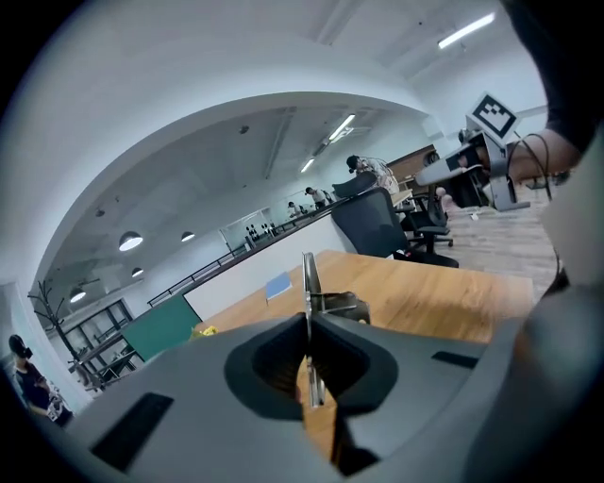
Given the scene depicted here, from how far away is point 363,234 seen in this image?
3.230 feet

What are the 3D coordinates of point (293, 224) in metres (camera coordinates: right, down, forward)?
(-0.245, -0.521, 4.116)

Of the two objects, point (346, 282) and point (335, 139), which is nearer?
point (346, 282)

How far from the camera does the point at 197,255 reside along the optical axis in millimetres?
4240

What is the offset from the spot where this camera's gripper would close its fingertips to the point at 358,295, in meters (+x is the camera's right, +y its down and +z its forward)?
(0.175, 0.124, 0.322)

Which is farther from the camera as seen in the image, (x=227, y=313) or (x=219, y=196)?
(x=219, y=196)

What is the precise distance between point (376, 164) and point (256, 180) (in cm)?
426.3

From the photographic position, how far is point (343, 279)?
558 millimetres

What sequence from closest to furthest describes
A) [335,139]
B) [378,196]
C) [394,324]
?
[394,324] → [378,196] → [335,139]

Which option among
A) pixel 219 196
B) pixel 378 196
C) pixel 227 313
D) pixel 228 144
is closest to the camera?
pixel 227 313

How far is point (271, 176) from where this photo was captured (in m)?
5.110

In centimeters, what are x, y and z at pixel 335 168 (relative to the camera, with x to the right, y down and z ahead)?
(129.6, -288.2, 512.3)

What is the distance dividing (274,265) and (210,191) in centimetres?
494.0

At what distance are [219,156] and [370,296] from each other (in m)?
4.321

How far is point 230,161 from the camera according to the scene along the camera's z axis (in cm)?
358.3

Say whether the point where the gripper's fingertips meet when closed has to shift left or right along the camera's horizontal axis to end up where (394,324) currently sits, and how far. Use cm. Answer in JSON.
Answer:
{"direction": "right", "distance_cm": 21.1}

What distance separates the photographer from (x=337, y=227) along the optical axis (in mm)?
1033

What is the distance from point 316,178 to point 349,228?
5298 millimetres

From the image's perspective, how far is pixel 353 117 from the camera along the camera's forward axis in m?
2.840

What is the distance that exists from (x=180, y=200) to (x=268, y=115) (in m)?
3.719

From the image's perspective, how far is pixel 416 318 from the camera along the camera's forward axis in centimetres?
25.3

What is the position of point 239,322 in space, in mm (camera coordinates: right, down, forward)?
(-291, 372, 573)

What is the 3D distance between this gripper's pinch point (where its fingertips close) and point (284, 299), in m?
0.547

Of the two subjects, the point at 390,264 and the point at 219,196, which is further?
the point at 219,196

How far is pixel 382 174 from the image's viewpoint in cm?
195.3

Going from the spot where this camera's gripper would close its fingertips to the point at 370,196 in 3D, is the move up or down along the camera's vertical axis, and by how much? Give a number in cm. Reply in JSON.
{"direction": "up", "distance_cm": 40.5}

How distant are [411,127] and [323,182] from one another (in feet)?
12.153
